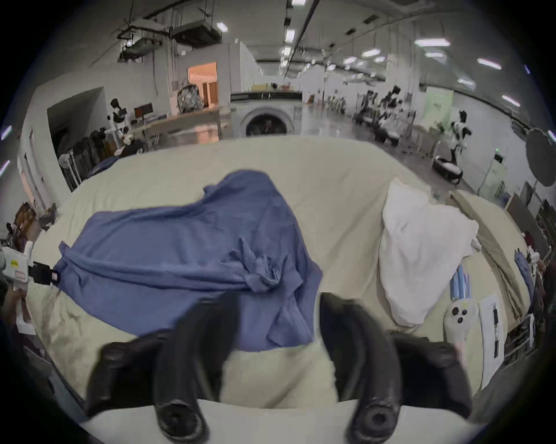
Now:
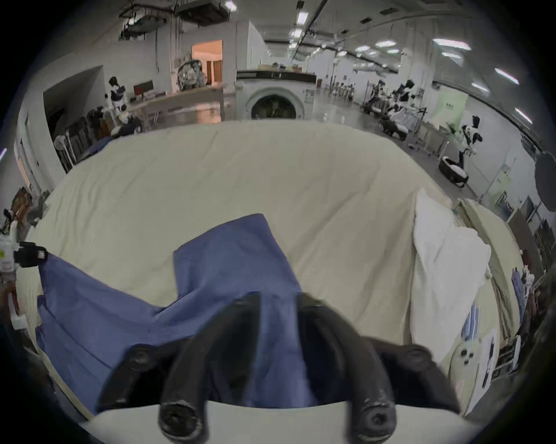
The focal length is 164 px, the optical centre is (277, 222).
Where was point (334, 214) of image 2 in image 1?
[307, 201]
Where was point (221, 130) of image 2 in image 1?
[220, 146]
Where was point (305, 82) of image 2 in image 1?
[293, 100]
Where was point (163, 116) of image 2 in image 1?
[164, 138]
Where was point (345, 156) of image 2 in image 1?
[324, 160]
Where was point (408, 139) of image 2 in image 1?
[400, 144]
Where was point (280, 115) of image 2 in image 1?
[273, 131]
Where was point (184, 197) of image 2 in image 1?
[190, 197]
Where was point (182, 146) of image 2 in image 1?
[185, 161]
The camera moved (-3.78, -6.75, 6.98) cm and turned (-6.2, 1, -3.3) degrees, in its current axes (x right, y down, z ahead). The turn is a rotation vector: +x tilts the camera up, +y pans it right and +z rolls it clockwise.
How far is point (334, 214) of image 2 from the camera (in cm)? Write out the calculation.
In image 1: (307, 201)
Lens distortion: small
Without the rotation = (307, 201) rotated by (6.2, -1, 3.3) degrees = (306, 184)
Parallax in y = 184 − 214 = -30 px
Pixels from centre = 184 − 222 = -38 px
Depth = (focal length × move down − pixels from centre × move ahead) / parallax = (164 × (-6.75) − (-38) × 6.98) / (-30) = (-1107 − (-265.24)) / (-30) = -841.76 / (-30) = 28.1 cm
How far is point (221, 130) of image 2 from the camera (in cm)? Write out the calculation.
In image 1: (220, 146)
Lens distortion: too large to triangulate
Depth ≈ 54.6 cm
